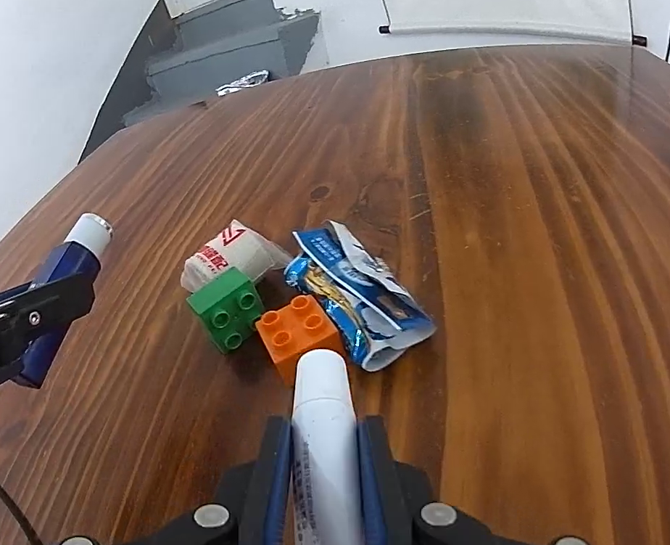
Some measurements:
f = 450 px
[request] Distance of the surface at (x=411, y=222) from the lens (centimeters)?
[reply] 28 cm
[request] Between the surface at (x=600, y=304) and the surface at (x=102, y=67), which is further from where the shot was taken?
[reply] the surface at (x=102, y=67)
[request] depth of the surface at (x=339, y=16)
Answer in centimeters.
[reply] 134 cm
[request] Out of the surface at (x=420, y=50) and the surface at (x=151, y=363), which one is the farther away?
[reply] the surface at (x=420, y=50)
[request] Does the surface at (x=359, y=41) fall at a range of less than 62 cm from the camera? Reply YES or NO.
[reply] NO
